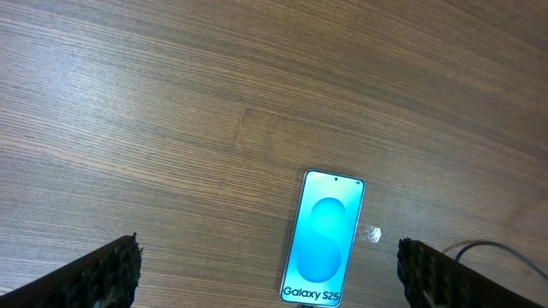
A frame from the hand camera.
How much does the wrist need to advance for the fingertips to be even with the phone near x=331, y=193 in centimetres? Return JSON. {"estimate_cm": 18.1}
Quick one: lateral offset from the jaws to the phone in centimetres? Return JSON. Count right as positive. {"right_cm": 6.2}
